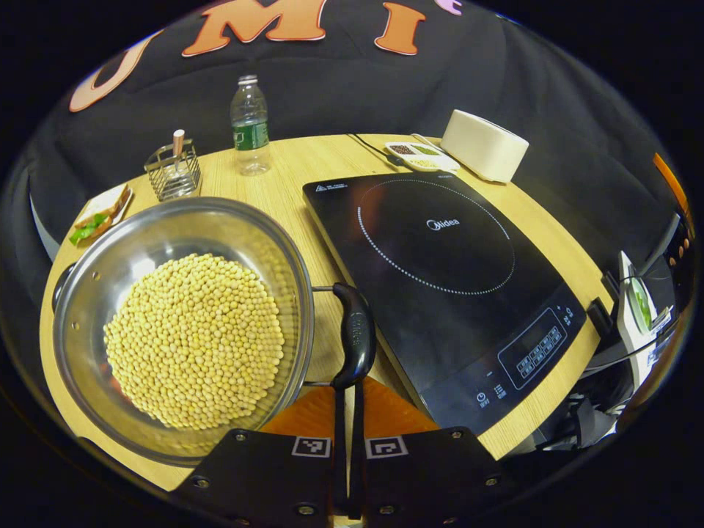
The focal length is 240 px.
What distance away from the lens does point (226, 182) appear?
1.141 ft

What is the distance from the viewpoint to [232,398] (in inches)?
5.31

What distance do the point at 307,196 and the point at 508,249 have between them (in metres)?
0.23

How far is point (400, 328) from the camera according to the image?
0.505 ft

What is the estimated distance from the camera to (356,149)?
481 mm

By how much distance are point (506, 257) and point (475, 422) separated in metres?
0.19

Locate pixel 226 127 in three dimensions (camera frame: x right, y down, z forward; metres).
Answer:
(-0.328, -0.418, 0.461)

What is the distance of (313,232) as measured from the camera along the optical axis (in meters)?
0.28

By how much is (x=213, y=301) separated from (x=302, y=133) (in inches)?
23.90

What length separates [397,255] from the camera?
7.76 inches

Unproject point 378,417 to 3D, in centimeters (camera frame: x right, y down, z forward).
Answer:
(1.3, 7.6, 8.1)

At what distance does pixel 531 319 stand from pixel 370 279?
15.9cm

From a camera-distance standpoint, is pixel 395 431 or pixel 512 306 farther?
pixel 512 306

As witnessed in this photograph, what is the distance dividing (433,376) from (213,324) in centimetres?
18.3

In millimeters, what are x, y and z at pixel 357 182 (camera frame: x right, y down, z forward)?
(7, -113, 270)

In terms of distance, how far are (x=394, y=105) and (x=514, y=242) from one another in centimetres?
65.0

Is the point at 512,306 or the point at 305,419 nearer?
the point at 305,419

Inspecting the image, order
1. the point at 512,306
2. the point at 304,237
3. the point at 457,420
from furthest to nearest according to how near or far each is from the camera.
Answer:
1. the point at 304,237
2. the point at 512,306
3. the point at 457,420

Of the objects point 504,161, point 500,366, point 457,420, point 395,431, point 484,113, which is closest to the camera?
point 395,431

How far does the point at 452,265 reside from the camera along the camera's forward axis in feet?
0.64

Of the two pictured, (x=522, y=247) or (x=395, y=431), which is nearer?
(x=395, y=431)

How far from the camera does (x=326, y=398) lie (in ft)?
0.33

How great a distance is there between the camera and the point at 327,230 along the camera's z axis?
0.21 m
